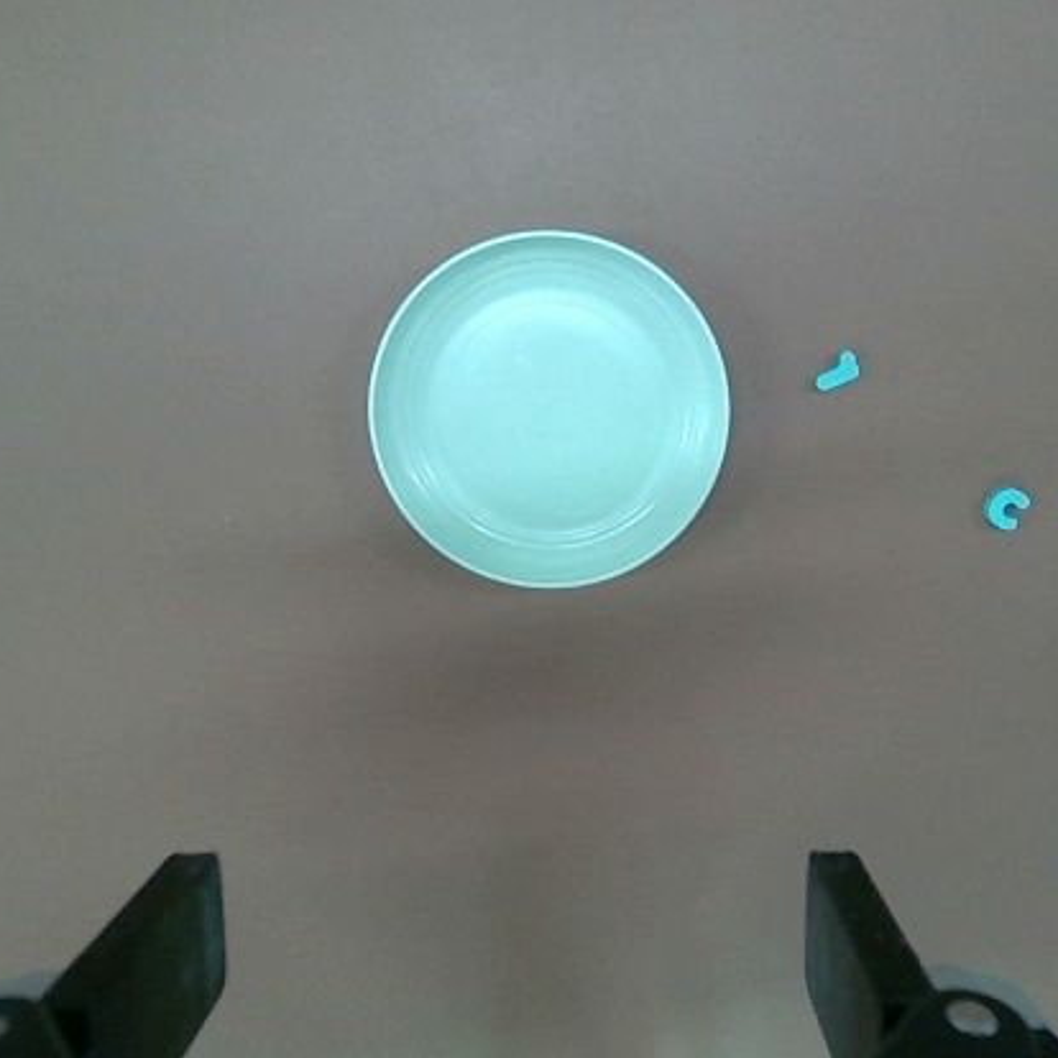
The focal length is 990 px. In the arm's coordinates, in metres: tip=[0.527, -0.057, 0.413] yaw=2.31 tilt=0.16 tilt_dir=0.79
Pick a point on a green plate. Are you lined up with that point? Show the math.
Green plate: pixel (548, 392)
Spot straight below the gripper: (554, 433)
Gap right in the picture ≈ -0.003 m
Gap up in the picture ≈ 0.023 m
Picture right, in the arm's axes = (cos(yaw), sin(yaw)) = (cos(2.31), sin(2.31)) = (-0.674, 0.739)
Picture up, in the arm's axes = (-sin(yaw), cos(yaw)) = (-0.739, -0.674)
Move = gap right × picture right + gap up × picture up = -0.003 × (-0.674, 0.739) + 0.023 × (-0.739, -0.674) = (-0.015, -0.018) m
New position = tip + move = (0.527, -0.057) + (-0.015, -0.018) = (0.512, -0.075) m
Distance to move = √((-0.015)² + (-0.018)²) = 0.023 m
Lined up (within 0.02 m)? 0.023 ≥ 0.02, so no
